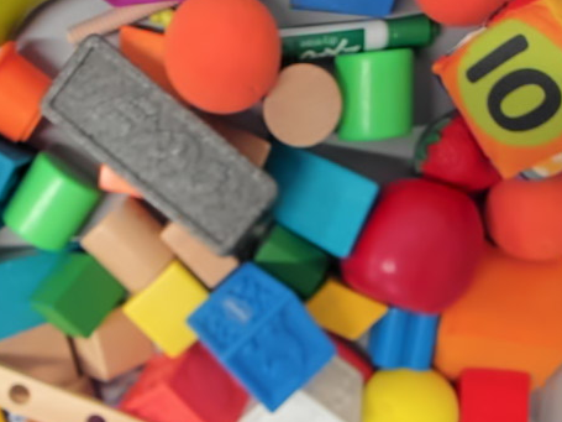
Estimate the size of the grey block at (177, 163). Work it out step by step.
Real size ~ 13.1 cm
Endpoints: (63, 69), (253, 226)
Apparent size = sqrt((253 - 63)**2 + (226 - 69)**2) = 246 px
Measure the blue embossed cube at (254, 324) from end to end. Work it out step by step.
Real size ~ 7.6 cm
Endpoints: (218, 288), (309, 379)
Apparent size = sqrt((309 - 218)**2 + (379 - 288)**2) = 129 px
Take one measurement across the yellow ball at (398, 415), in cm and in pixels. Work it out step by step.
Real size ~ 6.0 cm
Endpoints: (362, 415), (458, 415)
Apparent size = 458 - 362 = 96 px
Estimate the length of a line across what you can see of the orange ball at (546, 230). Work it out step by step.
Real size ~ 4.7 cm
Endpoints: (537, 181), (551, 258)
Apparent size = sqrt((551 - 537)**2 + (258 - 181)**2) = 78 px
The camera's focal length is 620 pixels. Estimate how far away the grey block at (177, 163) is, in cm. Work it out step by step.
Distance = focal length * real size / apparent size = 620 * 13.1 / 246 = 33.0 cm
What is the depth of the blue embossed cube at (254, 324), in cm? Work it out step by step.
Distance = focal length * real size / apparent size = 620 * 7.6 / 129 = 36.5 cm
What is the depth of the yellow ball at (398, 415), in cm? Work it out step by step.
Distance = focal length * real size / apparent size = 620 * 6.0 / 96 = 38.8 cm
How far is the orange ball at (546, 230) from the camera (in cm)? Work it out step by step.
Distance = focal length * real size / apparent size = 620 * 4.7 / 78 = 37.4 cm
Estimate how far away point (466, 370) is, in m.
0.40
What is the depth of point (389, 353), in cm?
40.2
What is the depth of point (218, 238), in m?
0.34
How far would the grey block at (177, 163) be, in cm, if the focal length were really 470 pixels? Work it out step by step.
Distance = focal length * real size / apparent size = 470 * 13.1 / 246 = 25.0 cm
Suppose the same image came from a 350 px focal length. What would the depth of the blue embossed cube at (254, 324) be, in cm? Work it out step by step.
Distance = focal length * real size / apparent size = 350 * 7.6 / 129 = 20.6 cm
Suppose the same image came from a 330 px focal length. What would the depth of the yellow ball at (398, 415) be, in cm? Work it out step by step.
Distance = focal length * real size / apparent size = 330 * 6.0 / 96 = 20.6 cm
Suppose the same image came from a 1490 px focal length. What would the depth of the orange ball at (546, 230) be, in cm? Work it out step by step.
Distance = focal length * real size / apparent size = 1490 * 4.7 / 78 = 89.8 cm
